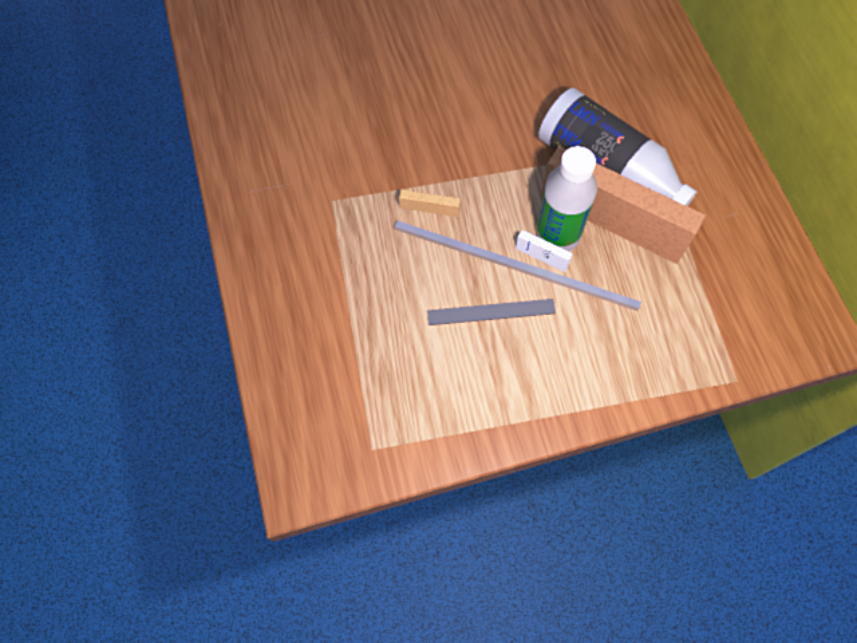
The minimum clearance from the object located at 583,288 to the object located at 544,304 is 1.8 cm.
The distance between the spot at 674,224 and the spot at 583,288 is 10.8 cm.
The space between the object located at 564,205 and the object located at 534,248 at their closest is 0.6 cm.
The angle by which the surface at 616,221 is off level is 90°.
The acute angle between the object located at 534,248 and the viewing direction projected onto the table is 59°.
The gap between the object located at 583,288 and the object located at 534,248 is 0.8 cm.
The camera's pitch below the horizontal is 67°.
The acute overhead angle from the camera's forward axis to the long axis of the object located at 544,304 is 87°.
